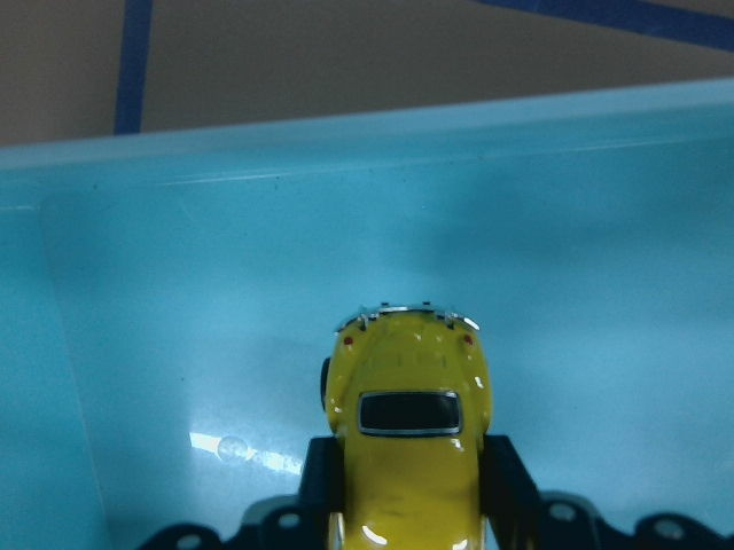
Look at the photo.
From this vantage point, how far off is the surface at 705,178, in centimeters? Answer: 18.9 centimeters or so.
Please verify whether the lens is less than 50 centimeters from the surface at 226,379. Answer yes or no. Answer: yes
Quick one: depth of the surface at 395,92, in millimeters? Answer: It's about 197 millimeters away.
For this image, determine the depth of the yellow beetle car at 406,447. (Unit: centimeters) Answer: Looks like 13.8 centimeters.
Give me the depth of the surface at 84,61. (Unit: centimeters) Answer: About 20.2 centimeters from the camera.
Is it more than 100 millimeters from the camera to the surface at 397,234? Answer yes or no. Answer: yes
